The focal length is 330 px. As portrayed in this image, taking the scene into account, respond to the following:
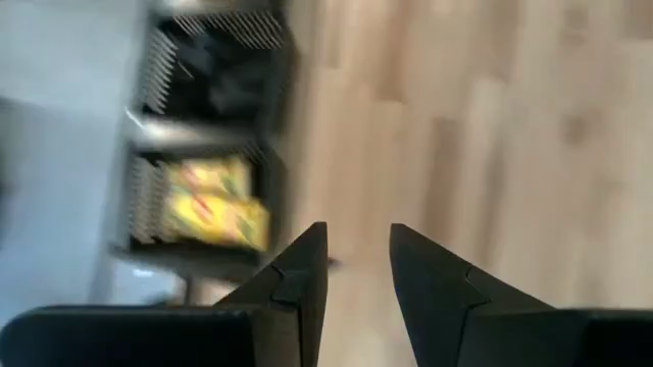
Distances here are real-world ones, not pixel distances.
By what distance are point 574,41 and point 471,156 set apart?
16.2cm

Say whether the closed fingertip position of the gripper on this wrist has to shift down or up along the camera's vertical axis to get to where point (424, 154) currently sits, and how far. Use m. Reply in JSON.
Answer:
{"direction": "up", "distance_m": 0.058}

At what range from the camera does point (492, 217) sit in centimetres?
37.5

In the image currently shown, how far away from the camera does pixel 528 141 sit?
1.206 feet

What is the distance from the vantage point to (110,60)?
1212mm

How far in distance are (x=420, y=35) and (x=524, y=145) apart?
7.44 inches

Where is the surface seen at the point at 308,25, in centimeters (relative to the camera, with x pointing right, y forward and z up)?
(-3.0, 49.3, 24.0)

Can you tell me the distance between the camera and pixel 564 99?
35.7cm

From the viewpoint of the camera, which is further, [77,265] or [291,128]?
[77,265]

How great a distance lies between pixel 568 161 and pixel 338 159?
26.6cm

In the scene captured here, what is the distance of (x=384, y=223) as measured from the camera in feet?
1.39

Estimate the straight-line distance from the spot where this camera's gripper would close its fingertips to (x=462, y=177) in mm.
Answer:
320

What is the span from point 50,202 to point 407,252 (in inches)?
61.50

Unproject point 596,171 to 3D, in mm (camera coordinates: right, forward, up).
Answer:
(279, 340, 15)

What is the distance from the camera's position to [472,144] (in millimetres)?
390

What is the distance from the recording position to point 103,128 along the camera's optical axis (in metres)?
1.20

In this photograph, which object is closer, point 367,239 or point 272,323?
point 272,323

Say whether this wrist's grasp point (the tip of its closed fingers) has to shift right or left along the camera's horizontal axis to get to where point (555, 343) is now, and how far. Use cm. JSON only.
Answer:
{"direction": "right", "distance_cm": 1.7}

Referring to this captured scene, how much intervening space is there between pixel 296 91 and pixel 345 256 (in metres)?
0.25

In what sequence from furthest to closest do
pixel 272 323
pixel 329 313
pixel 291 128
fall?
pixel 291 128, pixel 329 313, pixel 272 323

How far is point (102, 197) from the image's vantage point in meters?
1.17

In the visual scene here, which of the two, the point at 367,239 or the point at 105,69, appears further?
the point at 105,69

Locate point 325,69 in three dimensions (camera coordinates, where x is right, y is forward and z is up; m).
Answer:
(-0.004, 0.475, 0.167)

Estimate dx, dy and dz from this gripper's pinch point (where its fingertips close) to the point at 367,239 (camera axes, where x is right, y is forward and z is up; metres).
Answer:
(0.041, 0.321, -0.050)

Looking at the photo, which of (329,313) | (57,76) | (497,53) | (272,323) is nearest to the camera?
(272,323)

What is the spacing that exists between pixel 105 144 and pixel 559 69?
1.35 meters

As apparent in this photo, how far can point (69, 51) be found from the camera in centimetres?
126.7
